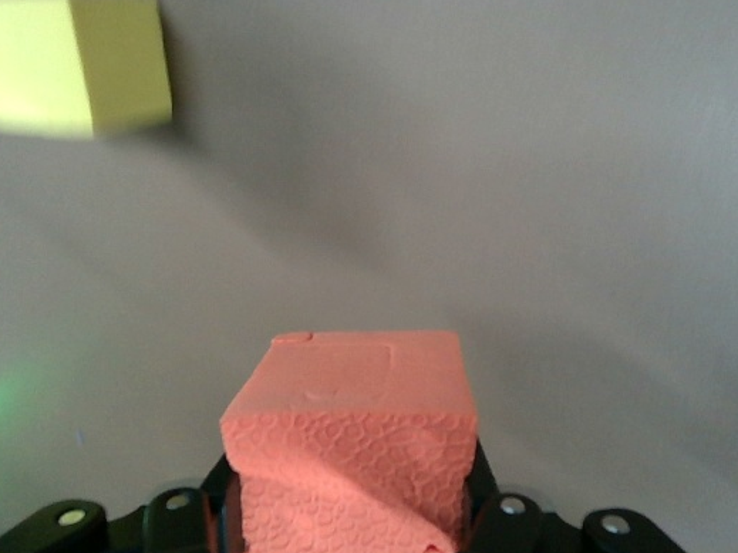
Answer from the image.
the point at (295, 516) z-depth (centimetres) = 12.9
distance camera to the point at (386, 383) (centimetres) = 14.2
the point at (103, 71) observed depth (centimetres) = 26.0
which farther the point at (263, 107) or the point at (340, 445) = point at (263, 107)
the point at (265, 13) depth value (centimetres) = 27.2
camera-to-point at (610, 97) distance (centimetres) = 24.3
